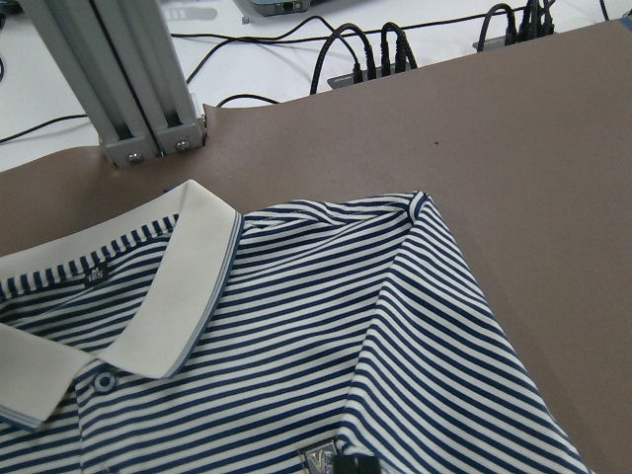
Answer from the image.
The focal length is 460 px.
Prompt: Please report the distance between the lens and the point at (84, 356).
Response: 24.1 centimetres

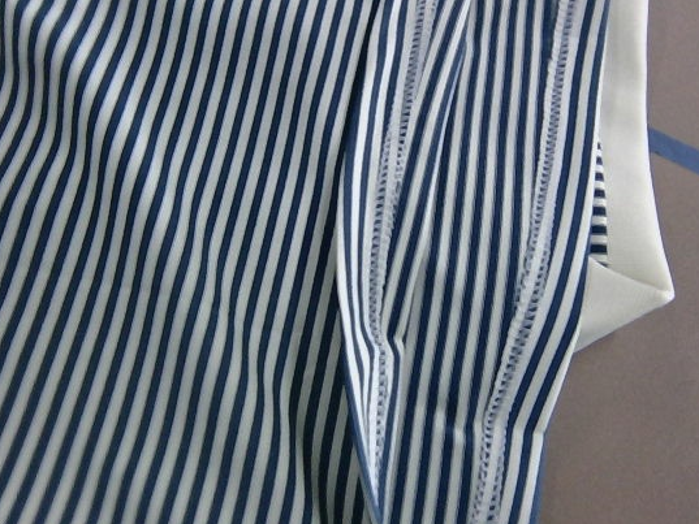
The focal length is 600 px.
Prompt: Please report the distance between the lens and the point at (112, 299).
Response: 17.6 centimetres

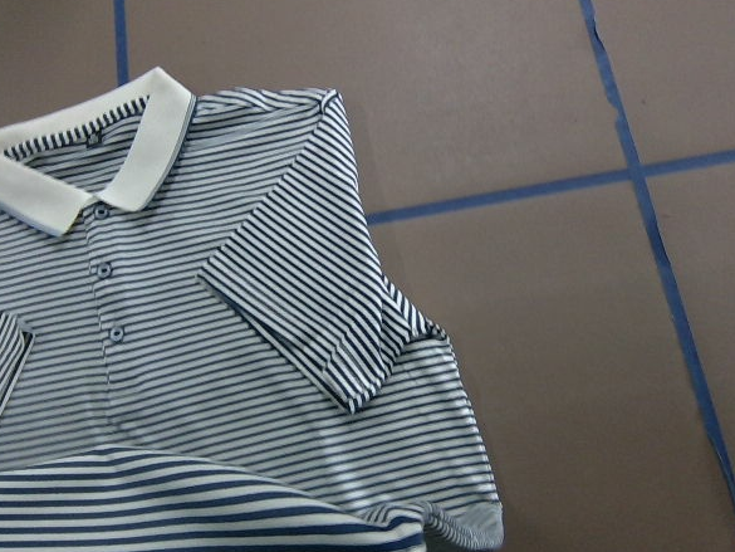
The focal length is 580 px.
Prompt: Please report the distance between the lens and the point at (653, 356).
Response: 41.0 centimetres

